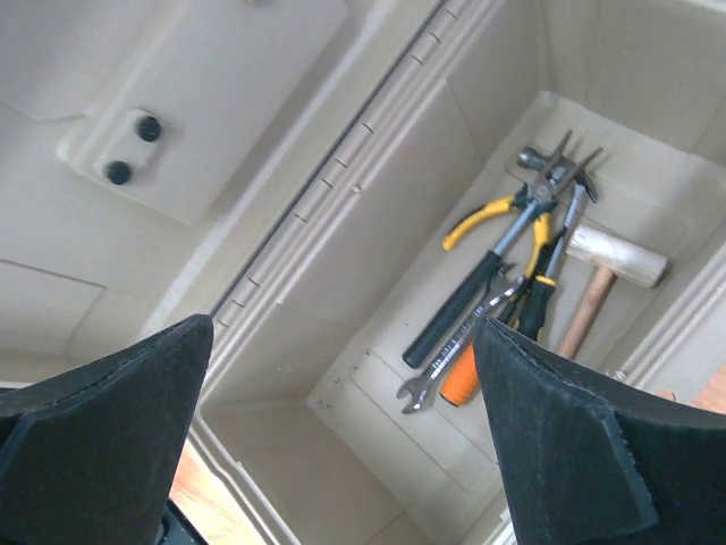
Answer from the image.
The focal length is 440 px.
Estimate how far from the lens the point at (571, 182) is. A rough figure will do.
approx. 0.40 meters
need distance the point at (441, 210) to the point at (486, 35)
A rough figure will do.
approx. 0.16 meters
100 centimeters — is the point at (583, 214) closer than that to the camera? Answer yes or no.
yes
